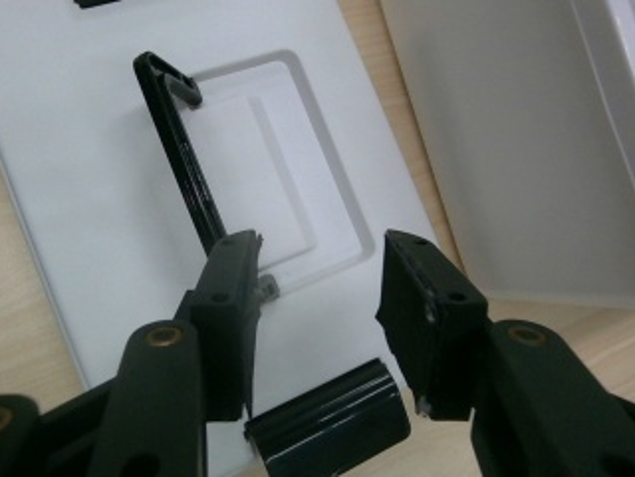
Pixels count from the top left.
Operator: How much farther from the camera is point column 278, row 118 than point column 538, row 48? Use a full sentence.
Robot: The depth offset of point column 278, row 118 relative to point column 538, row 48 is 1.6 inches.
Operator: Estimate, in the real 3D scene, the distance from point column 278, row 118 to point column 538, row 48. Use a full sentence.
Robot: The vector from point column 278, row 118 to point column 538, row 48 has a length of 4.2 inches.
Operator: What depth does the camera see point column 70, row 247 at? Use a full sentence.
Robot: The depth of point column 70, row 247 is 6.7 inches.
Operator: Do you think point column 308, row 227 or point column 457, row 382 is closer to the camera? Use a full sentence.
Robot: When point column 308, row 227 and point column 457, row 382 are compared by distance to the camera, the closer is point column 457, row 382.
Operator: Depth to point column 497, row 173, please. Use a full sentence.
Robot: The range from the camera to point column 497, row 173 is 7.9 inches.
Operator: depth of point column 574, row 177
Use a full sentence.
Robot: Seen from the camera, point column 574, row 177 lies at a depth of 6.4 inches.
